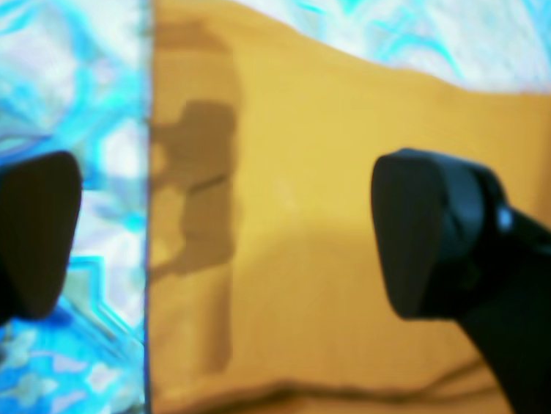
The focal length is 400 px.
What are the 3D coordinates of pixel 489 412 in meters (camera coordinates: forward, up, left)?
(0.308, -0.151, -0.157)

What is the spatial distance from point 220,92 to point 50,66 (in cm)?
7.5

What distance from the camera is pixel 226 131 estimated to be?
196mm

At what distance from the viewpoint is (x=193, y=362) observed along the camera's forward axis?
0.628 ft

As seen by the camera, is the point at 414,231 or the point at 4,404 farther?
the point at 4,404

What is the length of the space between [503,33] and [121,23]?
26.8 centimetres

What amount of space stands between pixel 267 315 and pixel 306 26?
15.6cm

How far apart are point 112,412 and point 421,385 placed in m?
0.20

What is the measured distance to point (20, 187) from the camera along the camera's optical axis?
6.9 cm

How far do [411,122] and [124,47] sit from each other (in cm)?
17.4

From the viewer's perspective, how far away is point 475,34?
0.28m

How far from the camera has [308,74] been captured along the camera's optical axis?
21.8 cm

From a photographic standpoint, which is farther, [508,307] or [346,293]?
[346,293]

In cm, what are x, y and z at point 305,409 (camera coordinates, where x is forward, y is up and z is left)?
(22.6, -11.3, -1.6)

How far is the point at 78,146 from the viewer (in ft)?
0.53

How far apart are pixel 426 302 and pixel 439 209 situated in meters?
0.02

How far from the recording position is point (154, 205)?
179mm

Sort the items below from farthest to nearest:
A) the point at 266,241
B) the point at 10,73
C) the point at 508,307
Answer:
the point at 266,241, the point at 10,73, the point at 508,307

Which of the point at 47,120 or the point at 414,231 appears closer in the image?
the point at 414,231

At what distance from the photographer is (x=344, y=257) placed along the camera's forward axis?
9.26 inches

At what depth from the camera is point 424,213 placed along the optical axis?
0.246 feet

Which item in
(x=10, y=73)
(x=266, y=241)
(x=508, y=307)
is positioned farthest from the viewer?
(x=266, y=241)

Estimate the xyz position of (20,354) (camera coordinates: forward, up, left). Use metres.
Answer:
(0.155, -0.061, 0.104)
